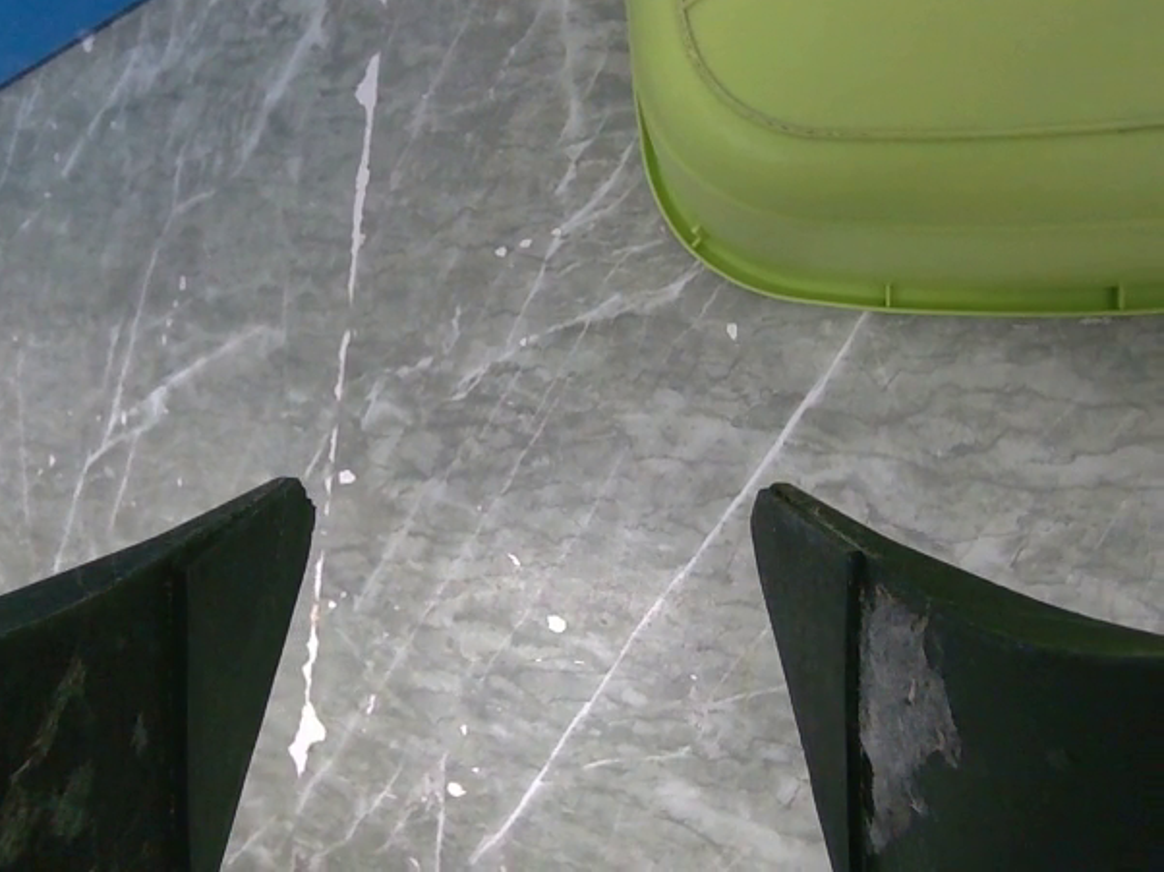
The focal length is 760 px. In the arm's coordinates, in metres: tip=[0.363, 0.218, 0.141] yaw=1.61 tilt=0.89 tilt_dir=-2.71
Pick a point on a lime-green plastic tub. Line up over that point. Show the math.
Lime-green plastic tub: pixel (886, 126)
Where the gripper would land: (710, 424)
Offset right in the picture ≈ 0.058 m
Offset up in the picture ≈ 0.075 m
Picture right, in the arm's axes = (cos(yaw), sin(yaw)) = (cos(1.61), sin(1.61)) = (-0.039, 0.999)
Picture up, in the arm's axes = (-sin(yaw), cos(yaw)) = (-0.999, -0.039)
Move = offset right * picture right + offset up * picture up = 0.058 * (-0.039, 0.999) + 0.075 * (-0.999, -0.039) = (-0.077, 0.055) m
Goal = tip + move = (0.363, 0.218) + (-0.077, 0.055) = (0.286, 0.273) m
Length of the move = sqrt((-0.077)^2 + 0.055^2) = 0.095 m
Already lined up (within 0.02 m)? 0.095 >= 0.02, so no
